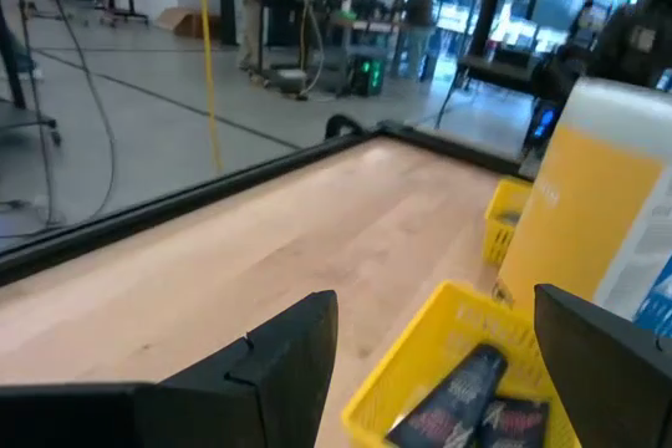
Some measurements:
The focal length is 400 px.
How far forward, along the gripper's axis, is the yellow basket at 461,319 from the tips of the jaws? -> 174 millimetres
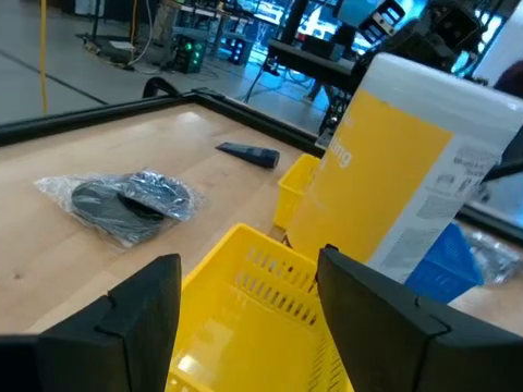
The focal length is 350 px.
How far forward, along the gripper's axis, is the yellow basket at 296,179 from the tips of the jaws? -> 348 millimetres
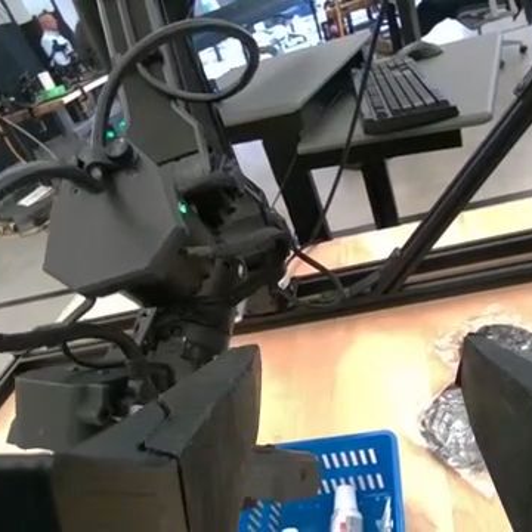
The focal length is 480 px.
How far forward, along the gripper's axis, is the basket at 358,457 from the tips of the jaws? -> 185 millimetres
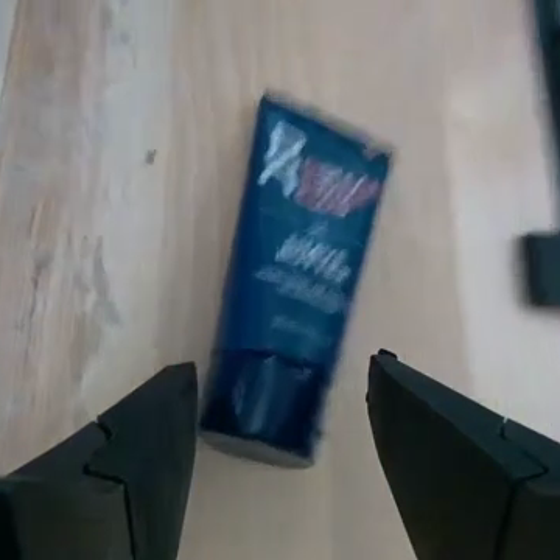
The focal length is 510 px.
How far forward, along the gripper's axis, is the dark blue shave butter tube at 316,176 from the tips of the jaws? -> 41 millimetres
